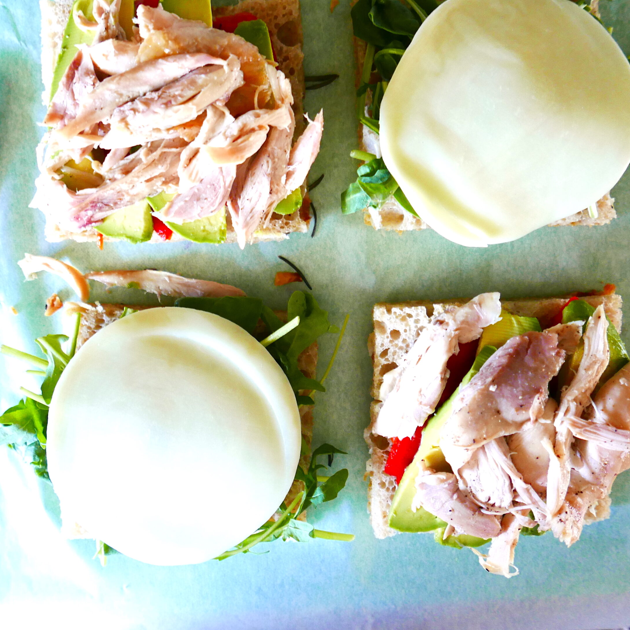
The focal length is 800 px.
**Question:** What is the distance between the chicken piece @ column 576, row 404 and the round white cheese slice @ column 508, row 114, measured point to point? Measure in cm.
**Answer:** 10.8 cm or so.

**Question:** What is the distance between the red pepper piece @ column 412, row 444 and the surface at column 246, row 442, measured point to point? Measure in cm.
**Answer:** 7.4 cm or so.

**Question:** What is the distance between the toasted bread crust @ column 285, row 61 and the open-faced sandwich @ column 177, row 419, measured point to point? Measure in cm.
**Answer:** 15.6 cm or so.

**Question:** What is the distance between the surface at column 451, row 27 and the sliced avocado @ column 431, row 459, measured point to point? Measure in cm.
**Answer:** 16.0 cm or so.

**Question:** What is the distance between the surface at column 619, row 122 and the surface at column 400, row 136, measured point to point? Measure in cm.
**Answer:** 7.6 cm or so.

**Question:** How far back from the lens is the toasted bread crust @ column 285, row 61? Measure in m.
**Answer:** I'd estimate 0.340 m.

